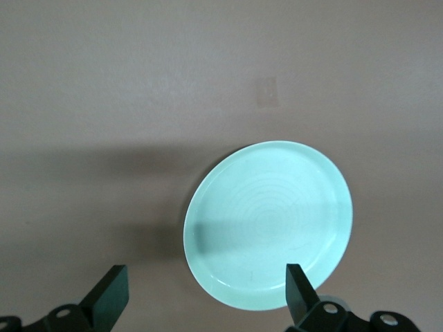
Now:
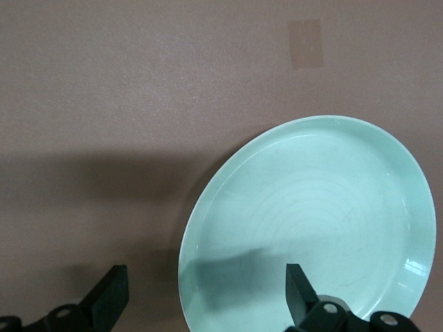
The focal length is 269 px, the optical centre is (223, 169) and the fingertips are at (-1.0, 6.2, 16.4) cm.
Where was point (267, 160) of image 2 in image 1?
[240, 167]
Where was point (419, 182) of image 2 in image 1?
[341, 183]
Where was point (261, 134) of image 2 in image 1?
[238, 151]
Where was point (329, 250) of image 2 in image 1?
[281, 225]
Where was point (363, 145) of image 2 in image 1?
[304, 158]
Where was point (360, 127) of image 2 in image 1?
[302, 148]
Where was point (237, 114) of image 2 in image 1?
[222, 137]
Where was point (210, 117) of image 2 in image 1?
[204, 139]
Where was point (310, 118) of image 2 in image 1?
[268, 142]
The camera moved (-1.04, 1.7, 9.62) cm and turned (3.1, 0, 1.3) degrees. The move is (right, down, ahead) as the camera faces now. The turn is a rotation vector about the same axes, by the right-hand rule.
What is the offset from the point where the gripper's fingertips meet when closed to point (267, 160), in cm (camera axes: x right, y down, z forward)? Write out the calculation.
Same point in image 1: (240, 167)
Lens distortion: small
Corrected for the turn = (240, 167) rotated by (-3.1, 0, -1.3) degrees = (240, 181)
Shift in x = 240 - 267 = -27 px
Pixels from centre = 240 - 223 = 17 px
Depth = (focal length * move right - pixels from centre * move ahead) / shift = (269 * (-1.04) - 17 * 9.62) / (-27) = (-279.76 - 163.54) / (-27) = -443.3 / (-27) = 16.4 cm
Right of the camera = (x - centre x) * depth / focal length = (267 - 223) * 16.4 / 269 = 2.7 cm
Down from the camera = (y - centre y) * depth / focal length = (160 - 169) * 16.4 / 269 = -0.5 cm
Offset = (right, down, depth) - fingertips = (2.7, -0.5, 16.4) - (-1.0, 6.2, 16.4) = (3.7, -6.7, 0.0) cm
Between the fingers? no
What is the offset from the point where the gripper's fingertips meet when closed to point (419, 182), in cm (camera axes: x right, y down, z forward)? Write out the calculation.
Same point in image 1: (341, 183)
Lens distortion: small
Corrected for the turn = (341, 183) rotated by (-3.1, 0, -1.3) degrees = (342, 195)
Shift in x = 342 - 419 = -77 px
Pixels from centre = 342 - 223 = 119 px
Depth = (focal length * move right - pixels from centre * move ahead) / shift = (269 * (-1.04) - 119 * 9.62) / (-77) = (-279.76 - 1144.78) / (-77) = -1424.54 / (-77) = 18.5 cm
Right of the camera = (x - centre x) * depth / focal length = (419 - 223) * 18.5 / 269 = 13.5 cm
Down from the camera = (y - centre y) * depth / focal length = (182 - 169) * 18.5 / 269 = 0.9 cm
Offset = (right, down, depth) - fingertips = (13.5, 0.9, 18.5) - (-1.0, 6.2, 16.4) = (14.5, -5.3, 2.1) cm
Between the fingers? no
